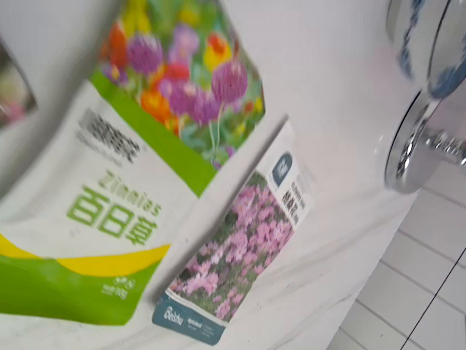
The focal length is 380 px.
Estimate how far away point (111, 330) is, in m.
0.268
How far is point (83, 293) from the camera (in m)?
0.220
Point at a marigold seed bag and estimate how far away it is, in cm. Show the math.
Position in the image: (66, 251)
Opposite edges: (29, 315), (222, 10)
Size in the image = sqrt((222 - 29)^2 + (315 - 10)^2) = 361 px
True size ≈ 17.8 cm
Depth = focal length * true size / size in the image = 380 * 17.8 / 361 = 18.7 cm
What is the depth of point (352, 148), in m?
0.384
